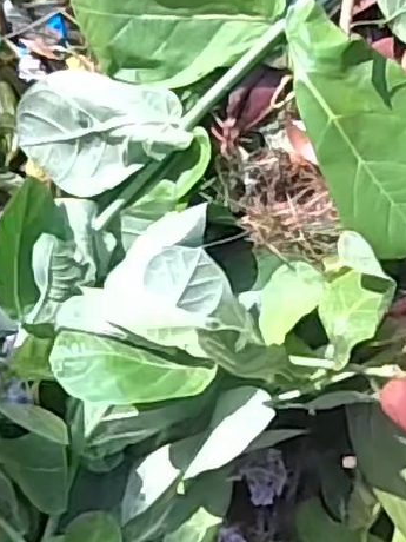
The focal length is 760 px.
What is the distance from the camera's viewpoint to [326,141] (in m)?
0.598

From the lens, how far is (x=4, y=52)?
2.360ft

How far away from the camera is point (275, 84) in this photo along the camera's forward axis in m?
0.638

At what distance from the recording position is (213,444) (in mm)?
605

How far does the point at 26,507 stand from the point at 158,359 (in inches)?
8.69

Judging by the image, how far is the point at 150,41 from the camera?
0.645 meters

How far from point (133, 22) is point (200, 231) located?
0.192m

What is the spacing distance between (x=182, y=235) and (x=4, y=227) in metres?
0.162

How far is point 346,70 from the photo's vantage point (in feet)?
1.950

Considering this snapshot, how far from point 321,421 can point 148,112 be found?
33.6cm

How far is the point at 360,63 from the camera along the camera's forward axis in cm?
59.6

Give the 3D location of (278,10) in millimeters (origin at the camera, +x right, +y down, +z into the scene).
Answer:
(62, -216, 615)

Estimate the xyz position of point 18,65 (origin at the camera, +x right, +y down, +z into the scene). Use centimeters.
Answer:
(-18.0, -20.0, 71.1)

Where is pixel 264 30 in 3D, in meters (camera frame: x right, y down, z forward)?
(0.051, -0.204, 0.630)

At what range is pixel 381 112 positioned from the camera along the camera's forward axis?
60.4cm

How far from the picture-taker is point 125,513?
70.9 centimetres
